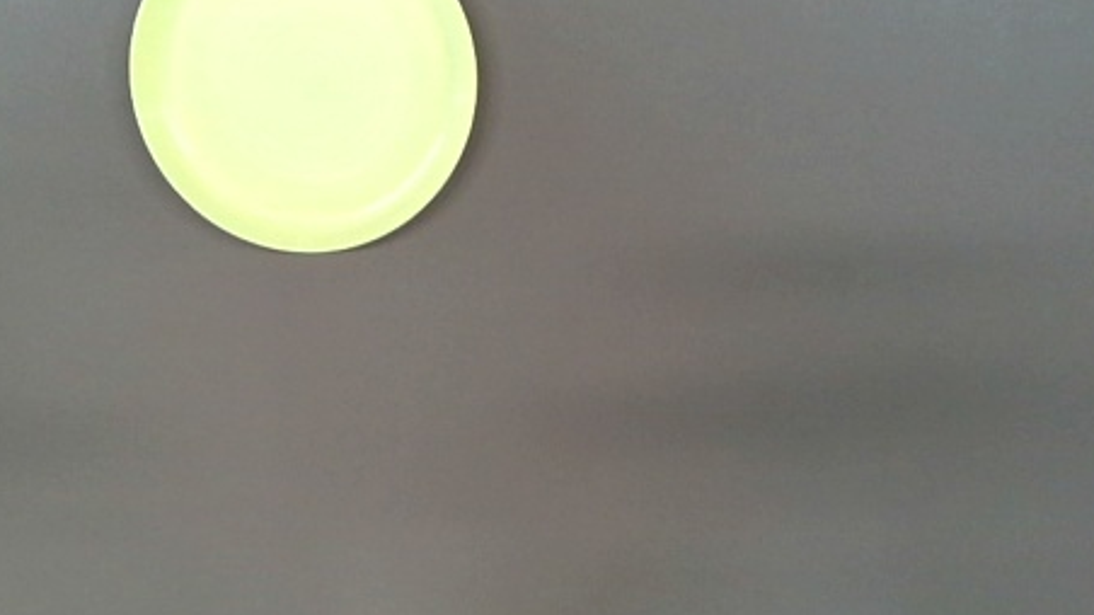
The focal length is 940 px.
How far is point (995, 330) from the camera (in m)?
0.56
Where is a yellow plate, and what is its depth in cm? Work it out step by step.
Pixel: (301, 71)
Edges: (129, 73), (475, 73)
Span in the image = 475 - 129 = 346 px
Real span: about 18.5 cm
Depth = focal length * real span / span in the image = 940 * 18.5 / 346 = 50.3 cm
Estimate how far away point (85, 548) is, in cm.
60.5
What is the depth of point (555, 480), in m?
0.59
